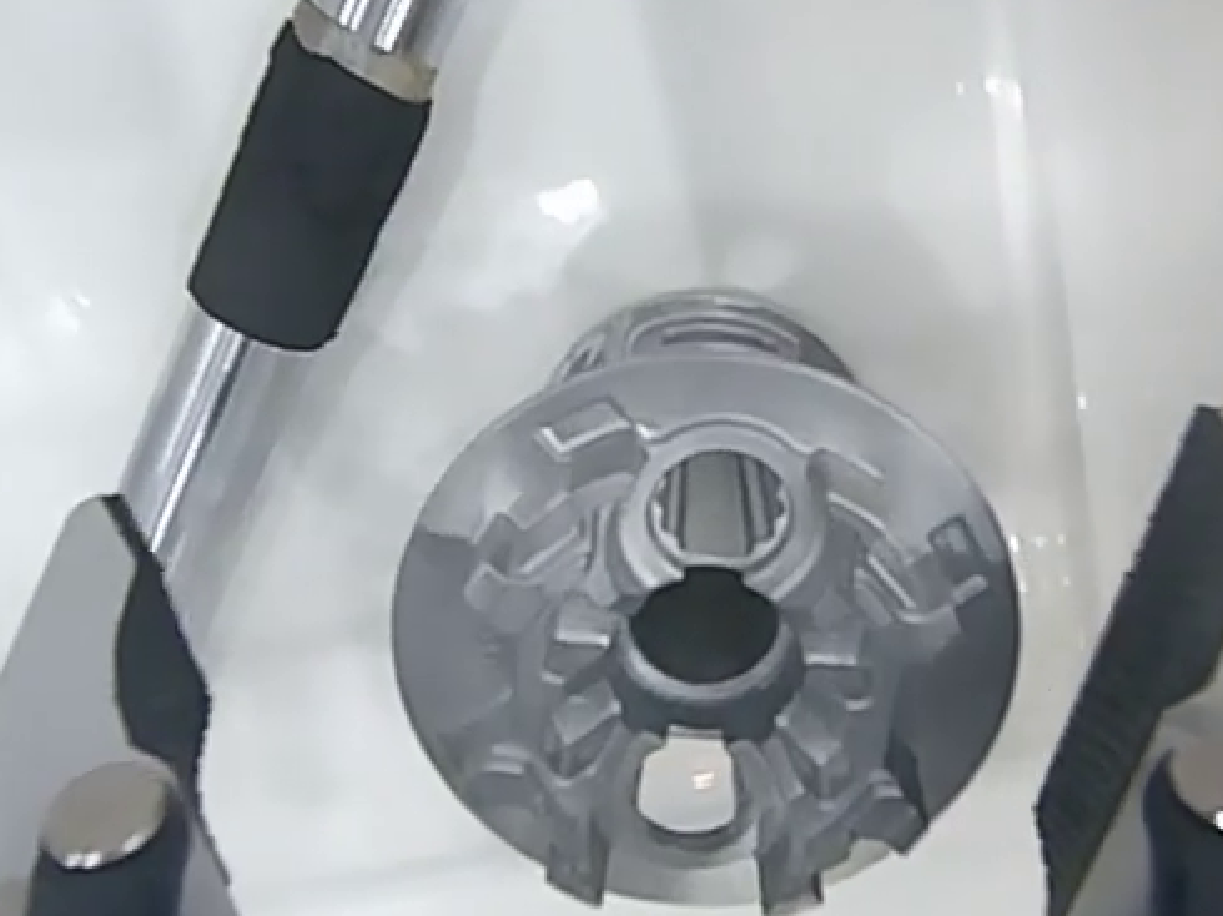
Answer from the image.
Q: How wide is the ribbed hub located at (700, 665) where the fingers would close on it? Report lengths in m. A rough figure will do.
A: 0.06
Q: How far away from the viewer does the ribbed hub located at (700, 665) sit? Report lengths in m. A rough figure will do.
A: 0.11
